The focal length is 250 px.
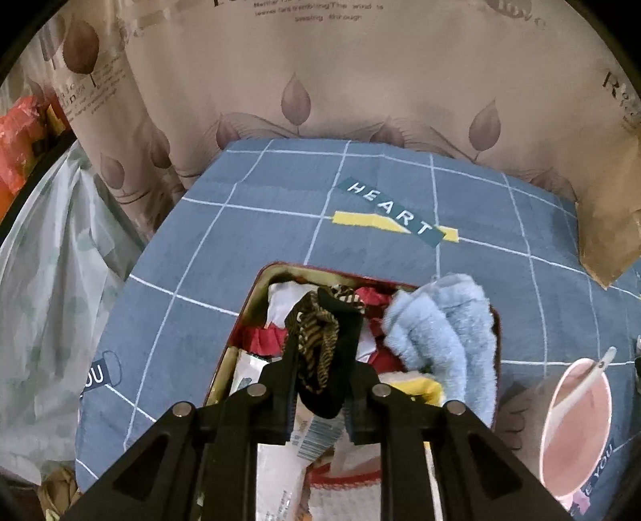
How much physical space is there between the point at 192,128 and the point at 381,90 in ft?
1.056

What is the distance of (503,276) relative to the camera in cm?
19.8

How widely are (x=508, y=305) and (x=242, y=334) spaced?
9.33 inches

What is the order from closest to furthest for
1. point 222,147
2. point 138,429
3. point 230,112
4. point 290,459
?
point 290,459, point 138,429, point 230,112, point 222,147

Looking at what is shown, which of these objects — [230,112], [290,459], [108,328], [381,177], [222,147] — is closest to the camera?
[290,459]

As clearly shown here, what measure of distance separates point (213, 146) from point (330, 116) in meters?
0.240

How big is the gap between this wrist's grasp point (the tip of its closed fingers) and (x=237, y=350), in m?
0.062

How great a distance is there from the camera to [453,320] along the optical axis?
123 millimetres

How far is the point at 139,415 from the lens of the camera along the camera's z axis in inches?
6.35

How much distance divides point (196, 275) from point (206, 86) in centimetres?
32.1

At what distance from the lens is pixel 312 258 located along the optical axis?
0.772ft

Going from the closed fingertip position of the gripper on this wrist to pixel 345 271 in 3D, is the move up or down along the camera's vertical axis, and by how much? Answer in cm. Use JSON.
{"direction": "up", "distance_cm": 4.0}

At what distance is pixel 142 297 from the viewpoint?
221 mm

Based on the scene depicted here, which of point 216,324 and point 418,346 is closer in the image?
point 418,346

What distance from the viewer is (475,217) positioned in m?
0.239

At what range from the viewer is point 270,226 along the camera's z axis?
0.855 feet

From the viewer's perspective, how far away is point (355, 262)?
0.227 meters

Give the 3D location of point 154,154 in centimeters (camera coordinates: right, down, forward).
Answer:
(-37.2, -28.0, 42.6)

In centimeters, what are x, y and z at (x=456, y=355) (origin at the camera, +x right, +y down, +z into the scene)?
(7.9, 4.5, 11.7)

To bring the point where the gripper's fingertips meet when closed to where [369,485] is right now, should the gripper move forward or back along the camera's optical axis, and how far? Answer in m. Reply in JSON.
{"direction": "back", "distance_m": 0.061}

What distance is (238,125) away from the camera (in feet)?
1.182

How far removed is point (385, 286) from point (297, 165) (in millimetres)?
234

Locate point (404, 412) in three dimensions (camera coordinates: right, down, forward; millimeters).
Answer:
(26, 41, 62)

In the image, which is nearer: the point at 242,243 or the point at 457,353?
the point at 457,353

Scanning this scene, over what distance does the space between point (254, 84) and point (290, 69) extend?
6.6 centimetres

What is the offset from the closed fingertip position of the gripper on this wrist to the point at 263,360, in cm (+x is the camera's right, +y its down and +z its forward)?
(-3.6, 2.2, 2.7)
